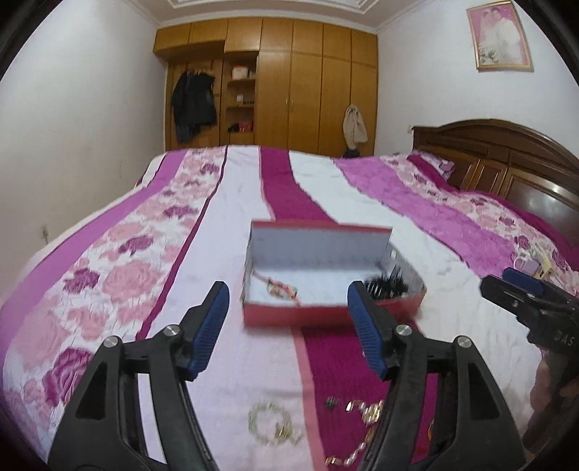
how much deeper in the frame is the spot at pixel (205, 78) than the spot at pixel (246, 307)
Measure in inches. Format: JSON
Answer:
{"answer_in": 84.0}
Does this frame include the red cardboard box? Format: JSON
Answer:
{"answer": true}
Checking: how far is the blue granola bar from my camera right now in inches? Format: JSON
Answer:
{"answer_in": null}
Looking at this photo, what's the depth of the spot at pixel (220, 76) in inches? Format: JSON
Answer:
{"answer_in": 96.8}
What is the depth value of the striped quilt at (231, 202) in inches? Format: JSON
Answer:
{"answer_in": 27.9}
